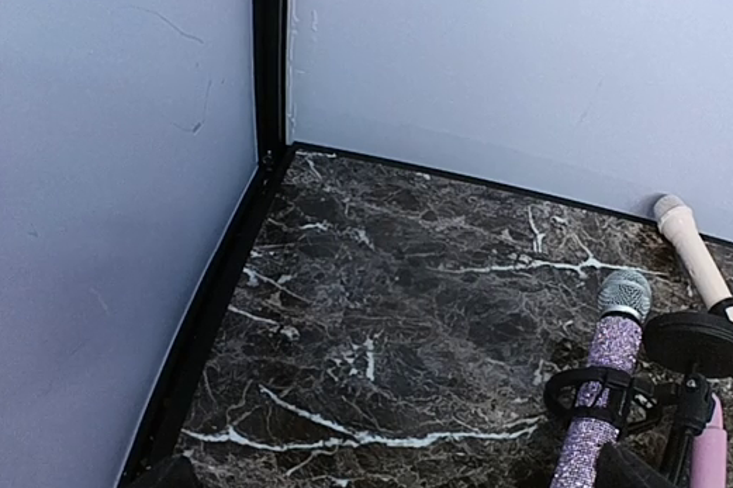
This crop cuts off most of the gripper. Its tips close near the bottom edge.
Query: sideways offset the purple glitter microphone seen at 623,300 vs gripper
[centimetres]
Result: Around 19.8 centimetres to the right.
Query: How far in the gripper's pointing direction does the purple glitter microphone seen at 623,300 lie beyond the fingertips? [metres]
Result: 0.254 metres forward.
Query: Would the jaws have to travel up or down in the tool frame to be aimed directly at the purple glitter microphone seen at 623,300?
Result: Move the gripper down.
